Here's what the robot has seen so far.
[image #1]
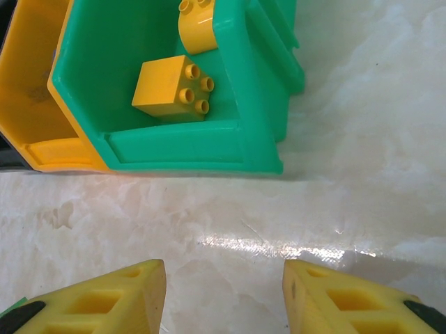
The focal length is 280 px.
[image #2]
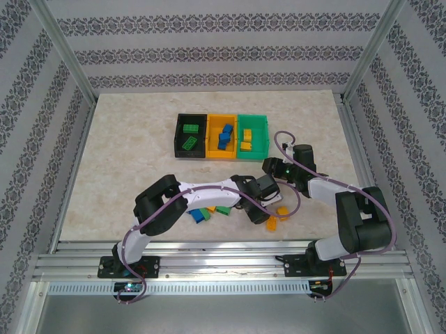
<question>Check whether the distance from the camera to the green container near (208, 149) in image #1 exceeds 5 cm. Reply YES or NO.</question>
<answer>YES.</answer>
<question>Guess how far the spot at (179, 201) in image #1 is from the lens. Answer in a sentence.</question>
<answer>The picture puts the spot at (179, 201) in image #1 at a depth of 18.9 cm.</answer>
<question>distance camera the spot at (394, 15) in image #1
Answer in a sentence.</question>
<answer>The camera sees the spot at (394, 15) in image #1 at a depth of 13.6 cm.</answer>
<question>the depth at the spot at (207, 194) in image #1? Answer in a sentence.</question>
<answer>By my estimate, the spot at (207, 194) in image #1 is 17.7 cm from the camera.</answer>
